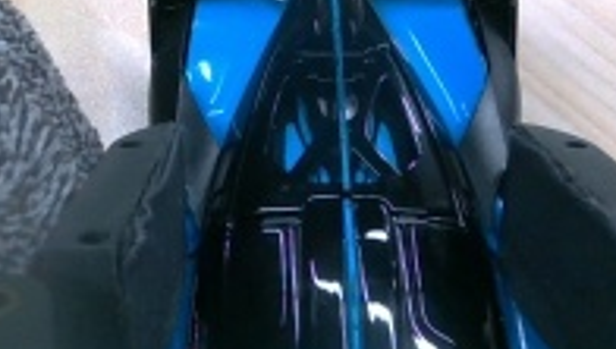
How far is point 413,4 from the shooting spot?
0.109 m

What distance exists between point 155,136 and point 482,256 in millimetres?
45

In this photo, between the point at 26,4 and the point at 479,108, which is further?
the point at 26,4

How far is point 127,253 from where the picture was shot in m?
0.067

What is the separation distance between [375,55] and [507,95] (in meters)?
0.021

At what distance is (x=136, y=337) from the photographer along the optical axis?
2.66 inches

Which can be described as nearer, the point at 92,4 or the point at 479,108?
the point at 479,108

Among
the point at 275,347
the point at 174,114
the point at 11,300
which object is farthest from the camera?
the point at 174,114

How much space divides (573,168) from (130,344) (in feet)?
0.172

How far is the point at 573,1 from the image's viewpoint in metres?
0.167

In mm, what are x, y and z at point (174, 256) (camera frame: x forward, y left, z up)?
(82, 16, -10)

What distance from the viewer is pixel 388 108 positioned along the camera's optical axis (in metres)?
0.100

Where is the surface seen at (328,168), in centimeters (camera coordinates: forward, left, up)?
(9.5, -0.3, 0.1)

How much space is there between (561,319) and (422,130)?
0.032 metres

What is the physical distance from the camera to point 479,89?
0.102m

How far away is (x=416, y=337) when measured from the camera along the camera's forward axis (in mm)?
84

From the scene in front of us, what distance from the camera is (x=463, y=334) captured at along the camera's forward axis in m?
0.085

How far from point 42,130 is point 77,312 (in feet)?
0.144

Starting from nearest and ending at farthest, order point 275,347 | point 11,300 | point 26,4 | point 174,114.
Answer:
point 11,300
point 275,347
point 174,114
point 26,4

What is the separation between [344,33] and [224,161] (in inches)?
1.08

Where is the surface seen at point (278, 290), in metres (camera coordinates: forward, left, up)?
(0.086, 0.004, -0.014)

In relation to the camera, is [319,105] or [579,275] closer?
[579,275]

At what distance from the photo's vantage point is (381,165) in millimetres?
95
